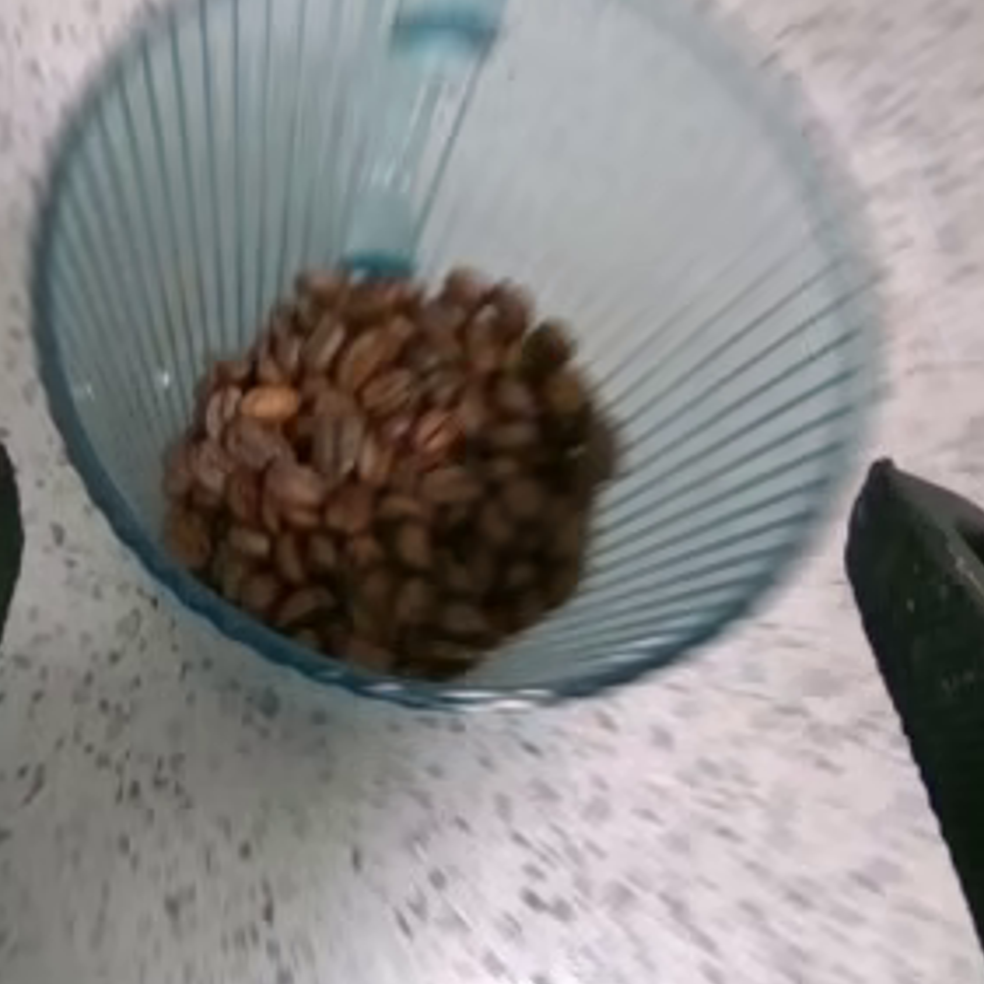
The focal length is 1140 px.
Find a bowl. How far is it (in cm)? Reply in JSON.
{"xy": [614, 173], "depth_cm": 14.0}
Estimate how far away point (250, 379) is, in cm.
18.0
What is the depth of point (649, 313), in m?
0.146
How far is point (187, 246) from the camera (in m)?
0.142
